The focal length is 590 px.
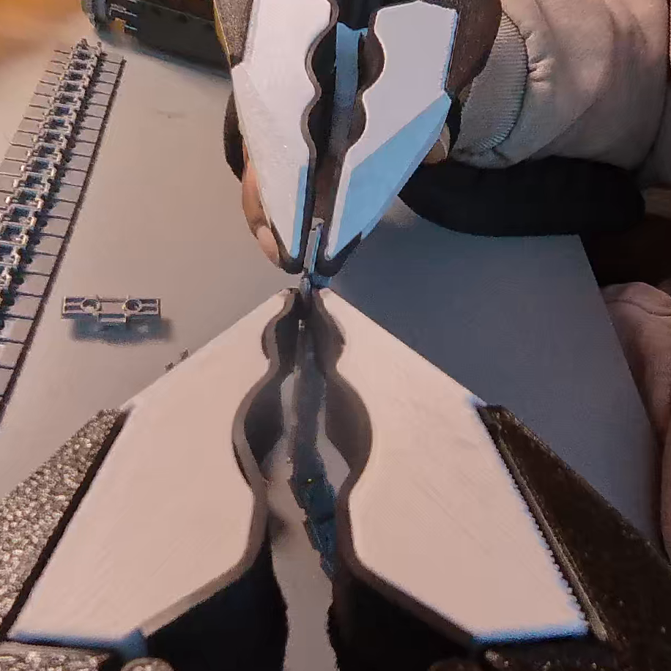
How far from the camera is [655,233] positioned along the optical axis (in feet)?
1.572

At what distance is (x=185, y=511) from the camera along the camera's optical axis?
0.252 ft

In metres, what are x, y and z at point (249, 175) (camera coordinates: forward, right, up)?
(0.199, -0.030, 0.053)

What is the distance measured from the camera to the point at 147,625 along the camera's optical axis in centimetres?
6.3

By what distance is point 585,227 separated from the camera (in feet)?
1.203

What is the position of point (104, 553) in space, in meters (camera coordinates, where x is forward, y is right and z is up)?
(0.070, -0.029, -0.027)

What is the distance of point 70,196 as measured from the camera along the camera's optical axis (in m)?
0.276

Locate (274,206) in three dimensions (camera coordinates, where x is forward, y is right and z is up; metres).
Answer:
(0.152, -0.016, 0.032)

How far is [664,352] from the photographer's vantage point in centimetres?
30.5

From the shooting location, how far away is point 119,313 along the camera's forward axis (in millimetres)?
233

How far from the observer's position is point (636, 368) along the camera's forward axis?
309 millimetres

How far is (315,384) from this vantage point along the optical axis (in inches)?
9.56
